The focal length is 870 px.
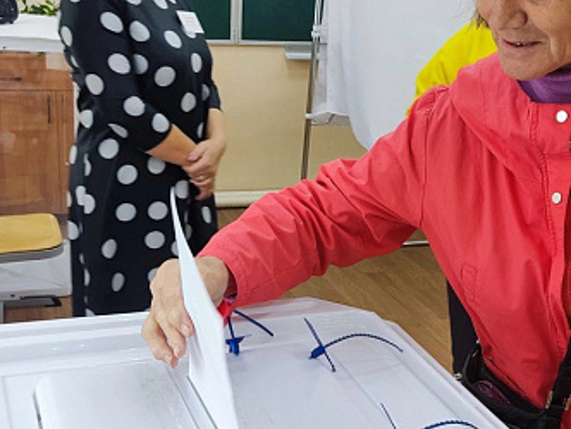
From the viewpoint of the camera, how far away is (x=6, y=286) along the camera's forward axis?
10.6 feet

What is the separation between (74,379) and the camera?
0.86 m

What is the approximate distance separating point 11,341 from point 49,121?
87.1 inches

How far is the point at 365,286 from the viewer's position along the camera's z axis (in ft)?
11.8

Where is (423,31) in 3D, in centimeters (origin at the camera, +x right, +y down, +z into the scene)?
(52, -68, 324)

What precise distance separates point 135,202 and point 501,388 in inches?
49.7

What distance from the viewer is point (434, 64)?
2164 millimetres

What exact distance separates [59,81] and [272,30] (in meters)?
1.49

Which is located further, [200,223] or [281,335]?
[200,223]

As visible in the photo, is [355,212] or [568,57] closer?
[568,57]

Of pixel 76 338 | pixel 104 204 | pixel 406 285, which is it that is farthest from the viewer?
pixel 406 285

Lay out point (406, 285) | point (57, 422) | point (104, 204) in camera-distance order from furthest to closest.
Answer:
point (406, 285) → point (104, 204) → point (57, 422)

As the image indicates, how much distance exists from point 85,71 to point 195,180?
0.37m

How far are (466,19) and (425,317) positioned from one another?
113cm

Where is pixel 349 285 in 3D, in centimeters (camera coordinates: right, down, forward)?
(27, 30, 363)

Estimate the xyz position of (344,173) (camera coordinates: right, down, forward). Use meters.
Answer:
(0.07, -0.05, 1.07)

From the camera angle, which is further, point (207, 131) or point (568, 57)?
point (207, 131)

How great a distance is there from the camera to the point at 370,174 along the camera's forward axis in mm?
1043

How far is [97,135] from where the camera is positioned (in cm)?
204

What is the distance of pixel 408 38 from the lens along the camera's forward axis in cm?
325

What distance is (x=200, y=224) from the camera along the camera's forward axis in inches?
87.2

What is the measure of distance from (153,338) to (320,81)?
2.83 meters

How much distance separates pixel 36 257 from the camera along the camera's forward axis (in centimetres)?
278
